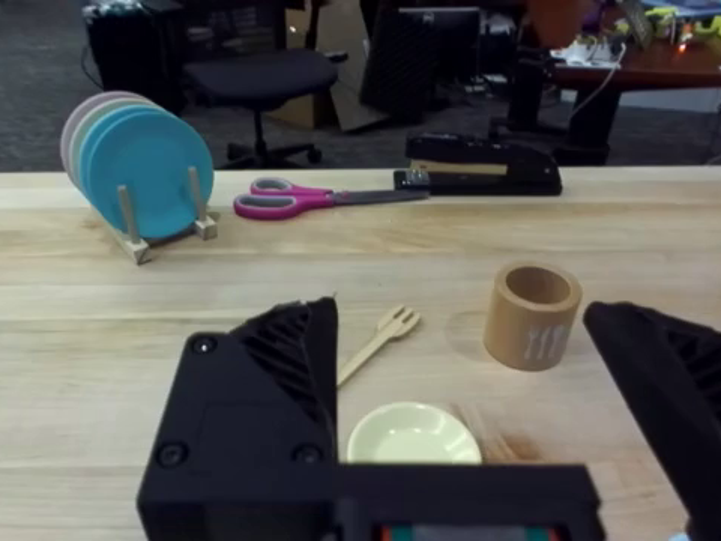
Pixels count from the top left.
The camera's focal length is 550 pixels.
Can you tell if the brown cylindrical container at (x=533, y=314) is closer to the camera than the black stapler at (x=482, y=163)?
Options: Yes | No

Yes

Where along the depth axis is the pale yellow plate at (x=412, y=436), counting from the camera?
Options: 13.6 inches | 7.3 inches

13.6 inches

Estimate the distance between the camera and point (x=29, y=296).
Options: 9.0 inches | 71.8 inches | 35.9 inches | 17.9 inches

17.9 inches

Please tell me the depth of the small wooden fork at (x=376, y=341) as seen from the camera.
Options: 10.3 inches | 16.3 inches

16.3 inches

